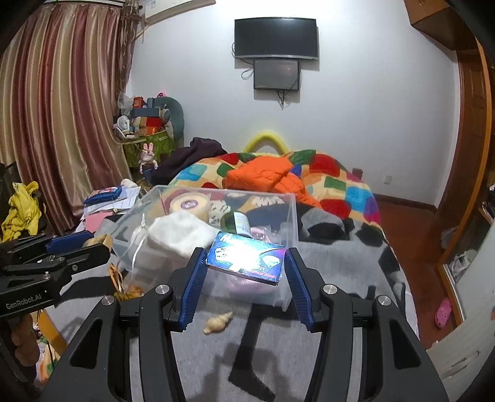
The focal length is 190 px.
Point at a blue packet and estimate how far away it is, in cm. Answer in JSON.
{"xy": [234, 254], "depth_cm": 11.8}
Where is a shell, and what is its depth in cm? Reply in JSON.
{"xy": [215, 324], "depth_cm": 18.4}
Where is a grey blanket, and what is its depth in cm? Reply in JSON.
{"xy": [263, 356], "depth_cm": 15.9}
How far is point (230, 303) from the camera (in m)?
0.220
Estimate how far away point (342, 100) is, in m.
1.341
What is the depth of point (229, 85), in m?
1.534
